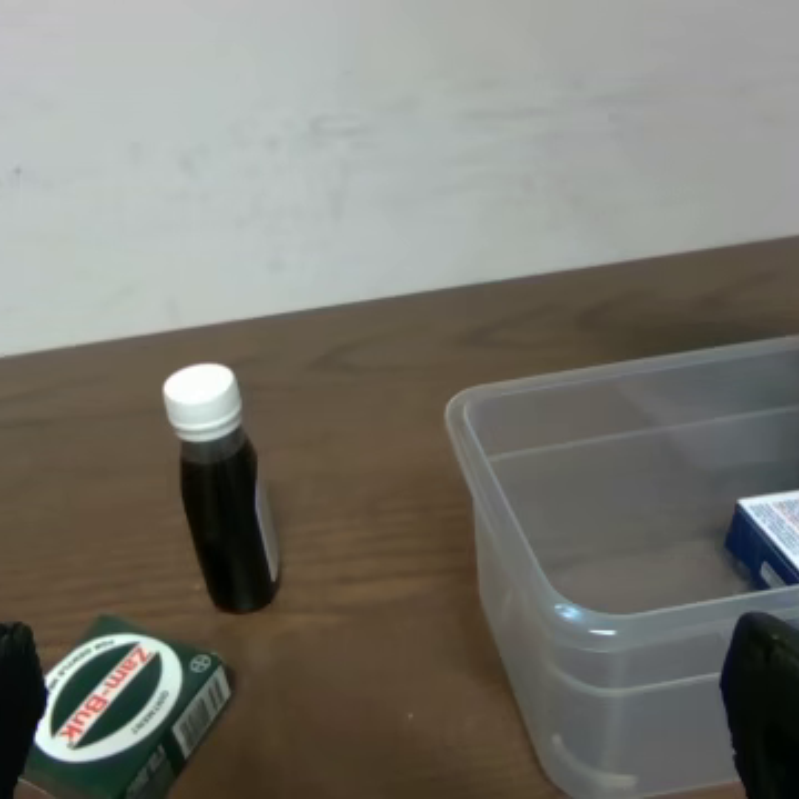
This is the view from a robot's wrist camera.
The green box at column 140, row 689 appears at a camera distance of 26.9 cm.
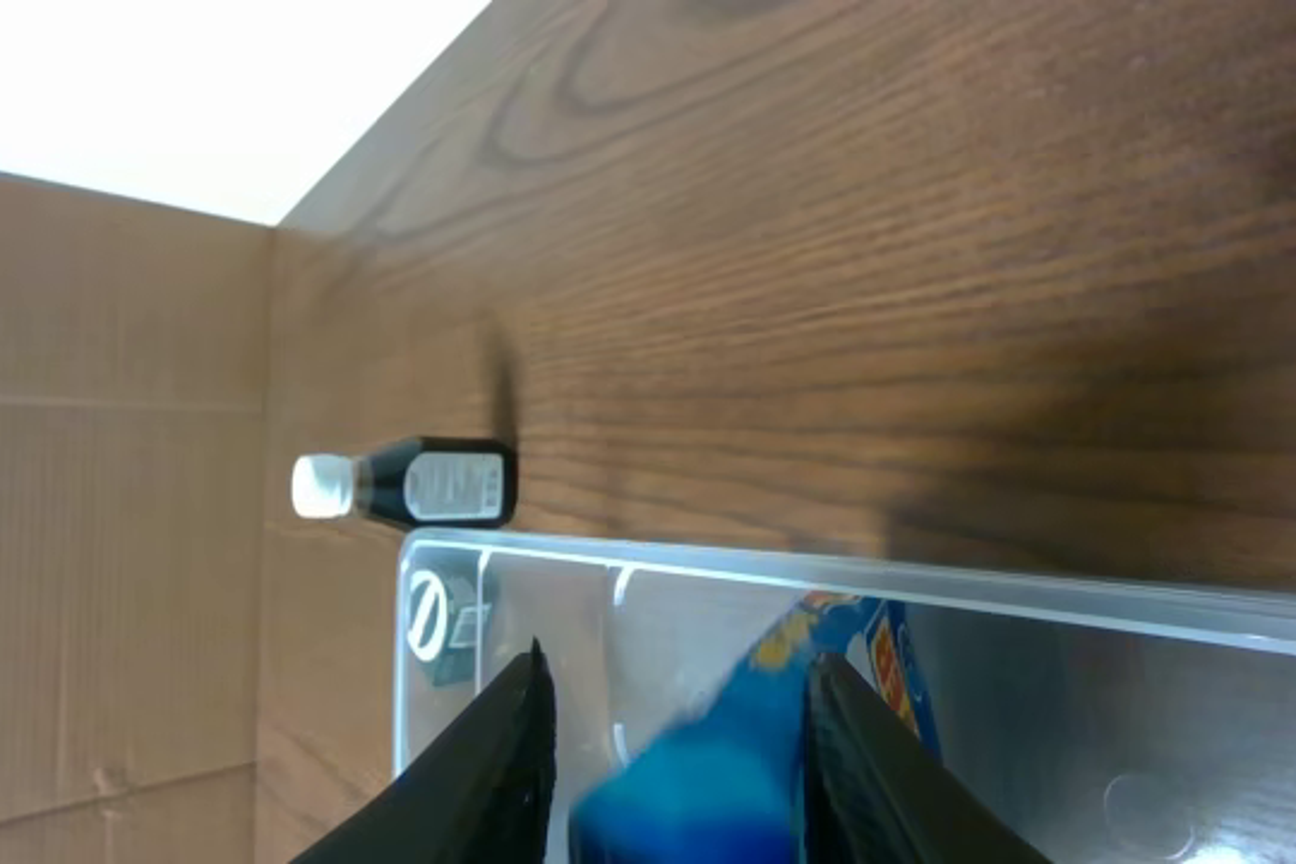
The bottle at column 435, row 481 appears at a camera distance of 40.4 cm.
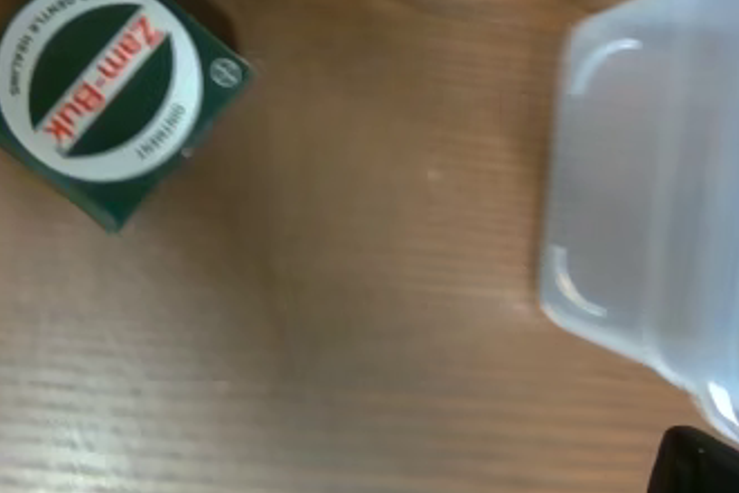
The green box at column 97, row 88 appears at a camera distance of 20.3 cm.
